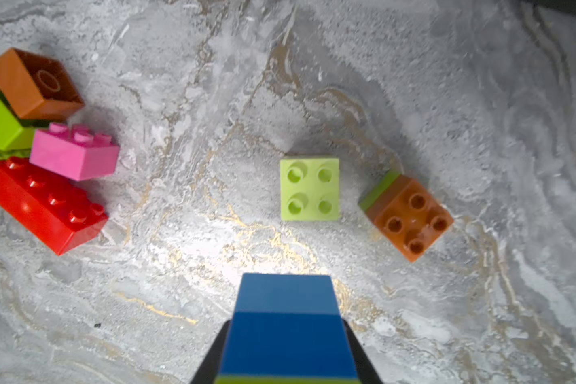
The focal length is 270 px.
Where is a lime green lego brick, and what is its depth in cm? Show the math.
Position in the image: (308, 175)
Opposite edges: (309, 158), (309, 220)
Size in the image = 220 − 158 = 62 px
Physical size ≈ 3.2 cm
Distance = focal length × physical size ÷ size in the image = 270 × 3.2 ÷ 62 = 13.9 cm
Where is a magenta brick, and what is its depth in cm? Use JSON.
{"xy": [77, 153], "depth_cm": 15.8}
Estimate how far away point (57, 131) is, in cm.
16.0
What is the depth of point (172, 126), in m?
0.184
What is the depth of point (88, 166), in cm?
16.4
